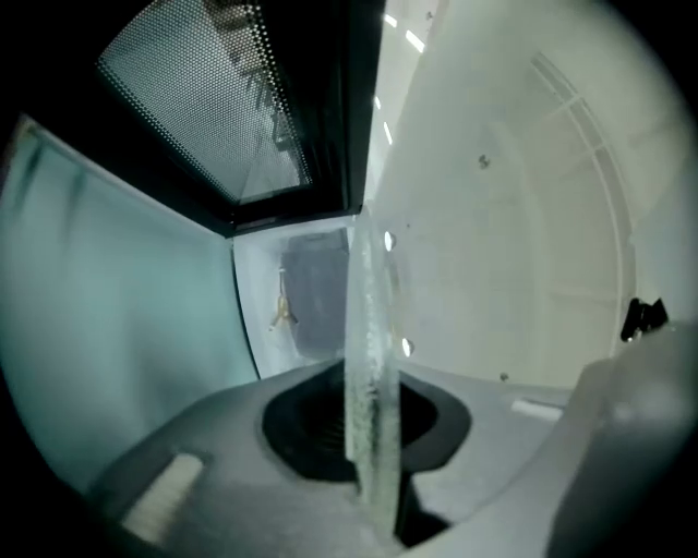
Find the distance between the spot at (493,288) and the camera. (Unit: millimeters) 2385 mm
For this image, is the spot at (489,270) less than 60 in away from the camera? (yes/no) No
